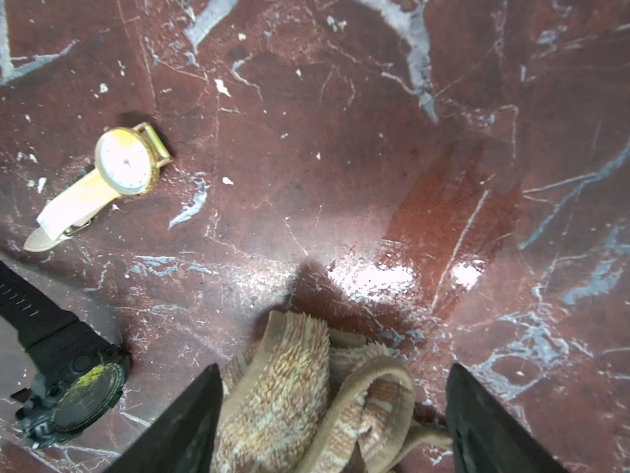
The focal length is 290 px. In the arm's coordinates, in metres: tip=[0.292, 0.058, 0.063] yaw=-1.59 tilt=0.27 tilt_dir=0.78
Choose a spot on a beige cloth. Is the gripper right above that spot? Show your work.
Beige cloth: pixel (284, 362)
Where the gripper would land: (355, 291)
Offset right in the picture ≈ -0.027 m
Offset up in the picture ≈ -0.017 m
Picture right, in the arm's axes = (cos(yaw), sin(yaw)) = (cos(-1.59), sin(-1.59)) = (-0.019, -1.000)
Picture up, in the arm's axes = (-sin(yaw), cos(yaw)) = (1.000, -0.019)
Move = offset right · picture right + offset up · picture up = -0.027 · (-0.019, -1.000) + (-0.017) · (1.000, -0.019) = (-0.016, 0.027) m
Goal = tip + move = (0.292, 0.058) + (-0.016, 0.027) = (0.276, 0.085) m
Length of the move = √((-0.016)² + 0.027²) = 0.031 m
Lined up (within 0.02 m)? 0.031 ≥ 0.02, so no
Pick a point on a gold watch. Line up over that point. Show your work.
Gold watch: pixel (125, 163)
Where the gripper would land: (355, 291)
Offset right in the picture ≈ -0.112 m
Offset up in the picture ≈ 0.059 m
Picture right, in the arm's axes = (cos(yaw), sin(yaw)) = (cos(-1.59), sin(-1.59)) = (-0.019, -1.000)
Picture up, in the arm's axes = (-sin(yaw), cos(yaw)) = (1.000, -0.019)
Move = offset right · picture right + offset up · picture up = -0.112 · (-0.019, -1.000) + 0.059 · (1.000, -0.019) = (0.061, 0.111) m
Goal = tip + move = (0.292, 0.058) + (0.061, 0.111) = (0.353, 0.169) m
Length of the move = √(0.061² + 0.111²) = 0.127 m
Lined up before the move (within 0.02 m)? 0.127 ≥ 0.02, so no
